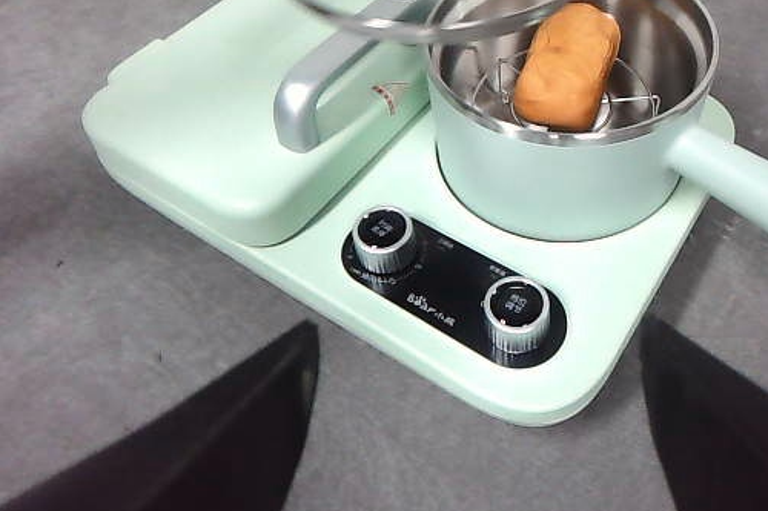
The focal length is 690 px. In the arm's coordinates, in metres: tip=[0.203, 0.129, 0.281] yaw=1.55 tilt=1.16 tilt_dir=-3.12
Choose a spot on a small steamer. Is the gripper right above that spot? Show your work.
Small steamer: pixel (573, 163)
Spot straight below the gripper: below the image
Gap right in the image ≈ 0.035 m
Gap up in the image ≈ 0.177 m
Image right, in the arm's axes = (cos(yaw), sin(yaw)) = (cos(1.55), sin(1.55)) = (0.021, 1.000)
Image up, in the arm's axes = (-sin(yaw), cos(yaw)) = (-1.000, 0.021)
Move = gap right · image right + gap up · image up = 0.035 · (0.021, 1.000) + 0.177 · (-1.000, 0.021) = (-0.176, 0.039) m
Goal = tip + move = (0.203, 0.129) + (-0.176, 0.039) = (0.027, 0.168) m
Length of the move = √((-0.176)² + 0.039²) = 0.180 m
Lined up (within 0.02 m)? 0.180 ≥ 0.02, so no
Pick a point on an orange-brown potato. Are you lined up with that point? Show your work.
Orange-brown potato: pixel (564, 68)
Spot straight below the gripper: below the image
Gap right in the image ≈ 0.036 m
Gap up in the image ≈ 0.231 m
Image right, in the arm's axes = (cos(yaw), sin(yaw)) = (cos(1.55), sin(1.55)) = (0.021, 1.000)
Image up, in the arm's axes = (-sin(yaw), cos(yaw)) = (-1.000, 0.021)
Move = gap right · image right + gap up · image up = 0.036 · (0.021, 1.000) + 0.231 · (-1.000, 0.021) = (-0.230, 0.041) m
Goal = tip + move = (0.203, 0.129) + (-0.230, 0.041) = (-0.027, 0.170) m
Length of the move = √((-0.230)² + 0.041²) = 0.234 m
Lined up (within 0.02 m)? 0.234 ≥ 0.02, so no
